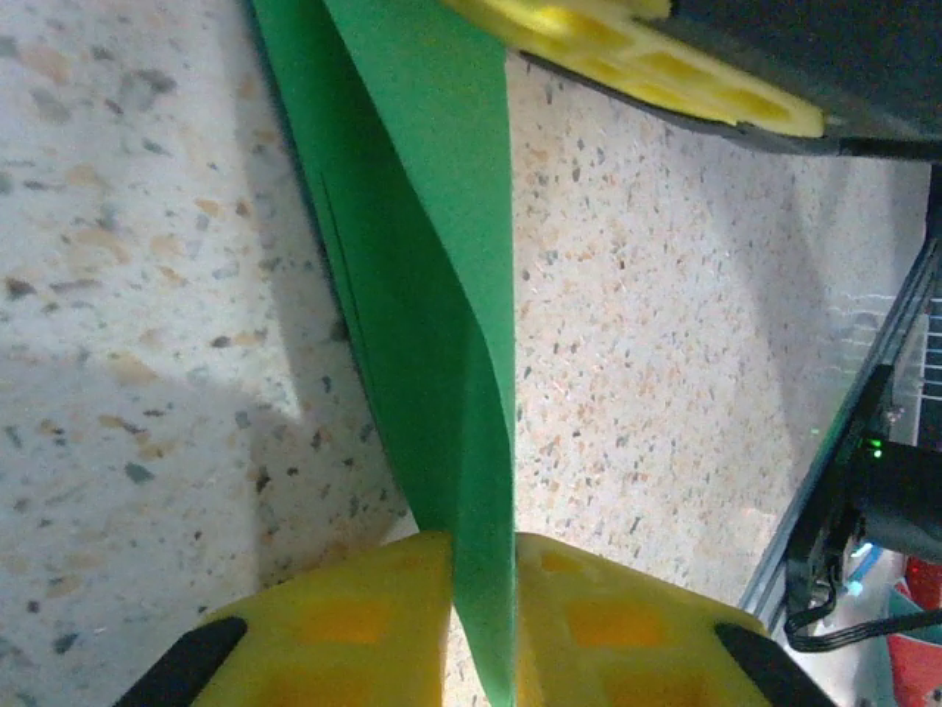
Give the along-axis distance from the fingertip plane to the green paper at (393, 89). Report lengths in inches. 0.5
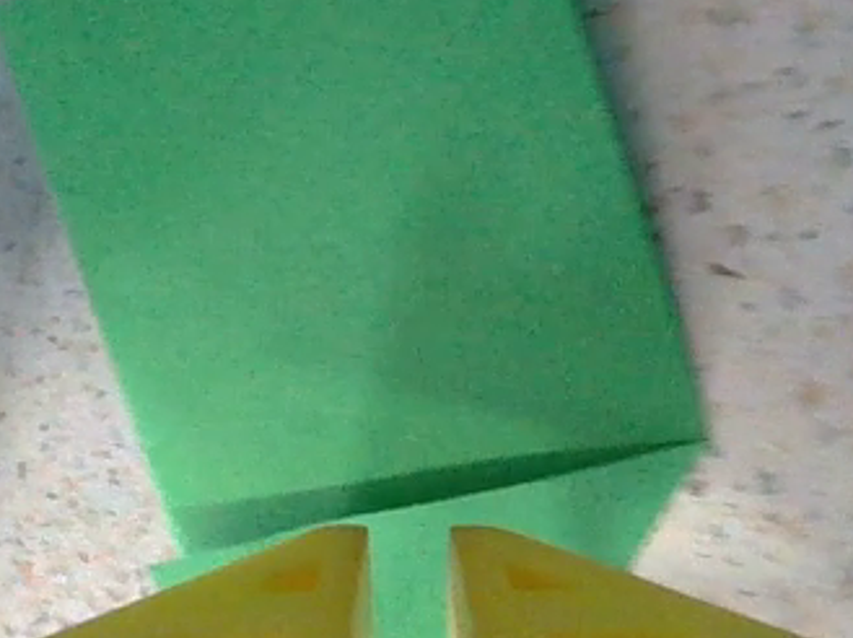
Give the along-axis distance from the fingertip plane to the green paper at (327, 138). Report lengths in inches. 3.1
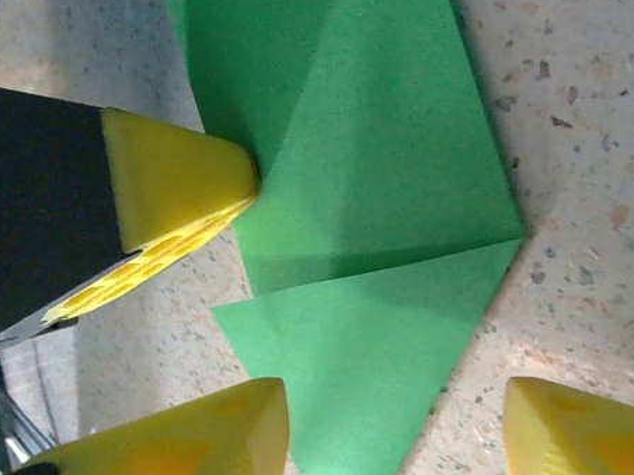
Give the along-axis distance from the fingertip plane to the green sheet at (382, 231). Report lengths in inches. 1.8
